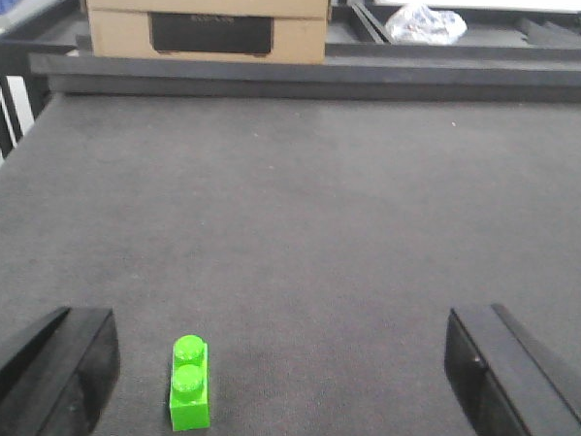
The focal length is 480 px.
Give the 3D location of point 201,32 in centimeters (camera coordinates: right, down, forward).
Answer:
(-17.0, -35.4, 90.2)

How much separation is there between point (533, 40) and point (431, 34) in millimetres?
459

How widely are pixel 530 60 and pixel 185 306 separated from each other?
1.10 m

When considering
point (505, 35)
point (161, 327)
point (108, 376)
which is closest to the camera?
point (108, 376)

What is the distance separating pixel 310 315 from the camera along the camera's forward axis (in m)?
0.53

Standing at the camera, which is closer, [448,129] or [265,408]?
[265,408]

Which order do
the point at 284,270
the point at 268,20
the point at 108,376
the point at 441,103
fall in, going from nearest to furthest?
1. the point at 108,376
2. the point at 284,270
3. the point at 268,20
4. the point at 441,103

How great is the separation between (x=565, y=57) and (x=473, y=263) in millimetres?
886

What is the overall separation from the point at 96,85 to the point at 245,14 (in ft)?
1.04

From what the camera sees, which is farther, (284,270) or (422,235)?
(422,235)

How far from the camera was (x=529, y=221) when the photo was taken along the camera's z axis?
2.298 feet

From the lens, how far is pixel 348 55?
1.13 meters

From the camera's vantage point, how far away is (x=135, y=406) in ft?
1.40

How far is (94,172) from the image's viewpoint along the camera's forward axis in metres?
0.72

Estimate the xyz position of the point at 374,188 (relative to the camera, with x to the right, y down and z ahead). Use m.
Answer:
(0.129, -0.045, 0.737)

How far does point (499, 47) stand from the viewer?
3.839 feet

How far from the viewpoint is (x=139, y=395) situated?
17.07 inches

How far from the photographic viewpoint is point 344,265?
0.60m

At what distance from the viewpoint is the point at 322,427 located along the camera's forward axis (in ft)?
1.40

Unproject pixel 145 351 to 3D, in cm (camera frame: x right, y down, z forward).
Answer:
(-14.2, 12.9, 47.2)

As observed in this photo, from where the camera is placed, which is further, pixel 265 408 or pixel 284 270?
pixel 284 270

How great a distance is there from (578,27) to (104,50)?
5.846 ft

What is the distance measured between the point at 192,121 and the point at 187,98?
0.10m
